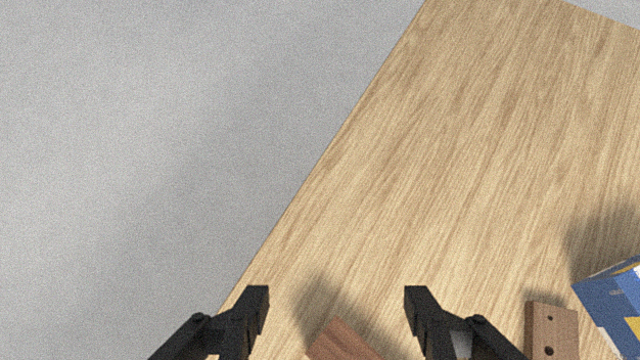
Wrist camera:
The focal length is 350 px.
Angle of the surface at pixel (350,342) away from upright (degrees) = 90
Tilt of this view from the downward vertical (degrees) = 24
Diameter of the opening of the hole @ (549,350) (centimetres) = 0.9
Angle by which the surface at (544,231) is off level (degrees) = 0
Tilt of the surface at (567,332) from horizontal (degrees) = 0
